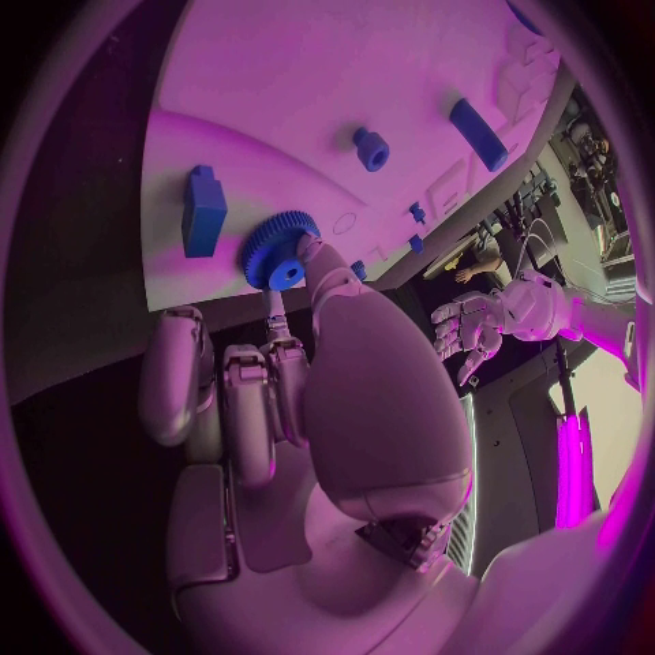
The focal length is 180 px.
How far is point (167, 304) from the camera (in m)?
0.105
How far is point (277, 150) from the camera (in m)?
0.067
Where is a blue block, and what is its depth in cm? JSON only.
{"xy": [206, 210], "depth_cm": 4.9}
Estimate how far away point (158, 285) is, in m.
0.087
